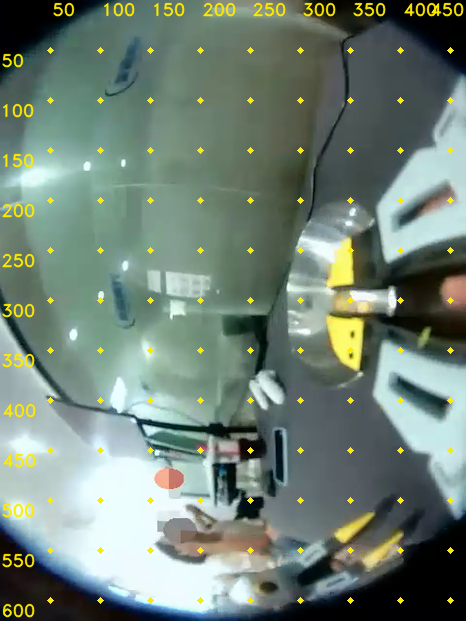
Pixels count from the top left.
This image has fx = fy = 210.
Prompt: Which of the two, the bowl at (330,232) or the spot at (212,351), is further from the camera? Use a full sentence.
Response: As for the bowl at (330,232) and the spot at (212,351), the farther away is the spot at (212,351).

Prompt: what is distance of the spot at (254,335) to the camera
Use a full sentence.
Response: The spot at (254,335) has a depth from the camera of 811 mm.

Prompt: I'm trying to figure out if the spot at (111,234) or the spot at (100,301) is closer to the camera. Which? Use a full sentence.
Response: When the spot at (111,234) and the spot at (100,301) are compared by distance to the camera, the closer is the spot at (111,234).

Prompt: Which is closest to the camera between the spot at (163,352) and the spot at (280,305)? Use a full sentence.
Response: Of the spot at (163,352) and the spot at (280,305), the one in front from the camera's view is the spot at (280,305).

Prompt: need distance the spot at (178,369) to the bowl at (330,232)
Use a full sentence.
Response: As the crow flies, the spot at (178,369) to the bowl at (330,232) is 887 mm.

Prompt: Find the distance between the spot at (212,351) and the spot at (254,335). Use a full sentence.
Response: The spot at (212,351) and the spot at (254,335) sit about 197 mm from each other.

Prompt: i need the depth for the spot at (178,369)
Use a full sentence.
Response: From the lens, the spot at (178,369) is about 909 mm away.

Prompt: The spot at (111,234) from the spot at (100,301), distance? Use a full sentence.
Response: In the real scene, the spot at (111,234) and the spot at (100,301) are separated by 277 mm, point to point.

